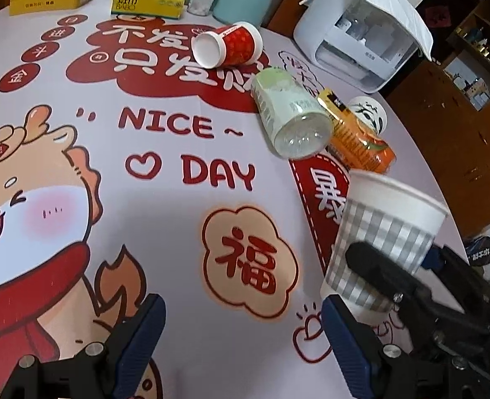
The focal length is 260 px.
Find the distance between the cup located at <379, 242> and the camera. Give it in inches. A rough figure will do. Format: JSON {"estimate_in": 5}
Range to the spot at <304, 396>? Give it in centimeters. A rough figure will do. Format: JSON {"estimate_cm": 14}
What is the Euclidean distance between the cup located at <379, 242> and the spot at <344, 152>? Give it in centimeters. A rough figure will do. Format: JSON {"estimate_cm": 19}
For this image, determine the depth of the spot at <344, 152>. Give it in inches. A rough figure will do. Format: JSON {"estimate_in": 12}
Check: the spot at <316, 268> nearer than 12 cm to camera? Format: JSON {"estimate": false}
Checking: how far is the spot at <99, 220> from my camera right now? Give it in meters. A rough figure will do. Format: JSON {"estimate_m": 0.15}
